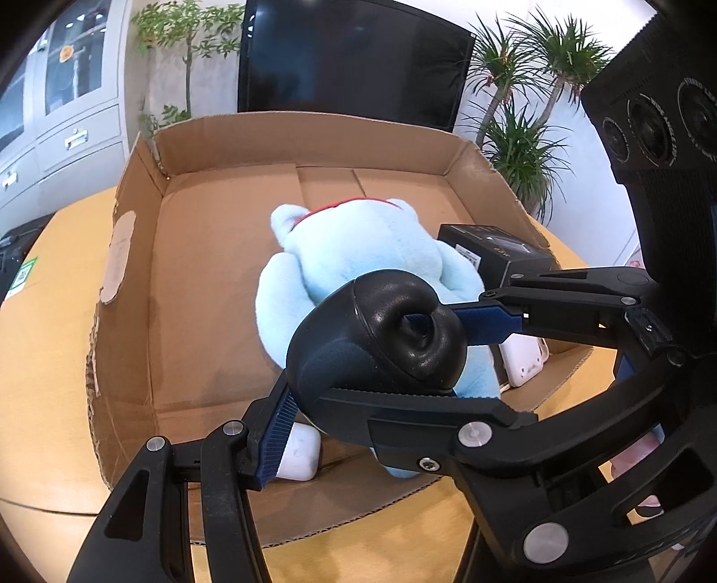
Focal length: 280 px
Seen from the camera, the shallow open cardboard box at (135,251) lies at a depth of 7 inches.
The small white rounded case at (300,458) sits 7 inches from the camera.
In camera coordinates, pixel (304,345) has a depth of 3 inches.
Going straight from the shallow open cardboard box at (135,251) to pixel (161,108) covers 49 inches.
